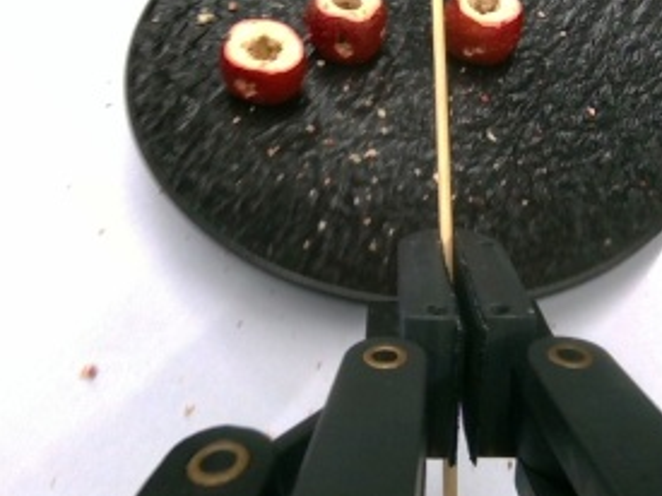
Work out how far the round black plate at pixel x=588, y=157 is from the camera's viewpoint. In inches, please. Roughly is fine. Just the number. 7
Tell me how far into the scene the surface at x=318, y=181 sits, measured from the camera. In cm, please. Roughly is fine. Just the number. 17
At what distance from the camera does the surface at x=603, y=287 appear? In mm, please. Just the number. 163
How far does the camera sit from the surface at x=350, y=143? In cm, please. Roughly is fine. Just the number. 18
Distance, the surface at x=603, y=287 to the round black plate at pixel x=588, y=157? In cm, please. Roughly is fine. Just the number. 5
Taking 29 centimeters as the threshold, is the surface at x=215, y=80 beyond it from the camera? no
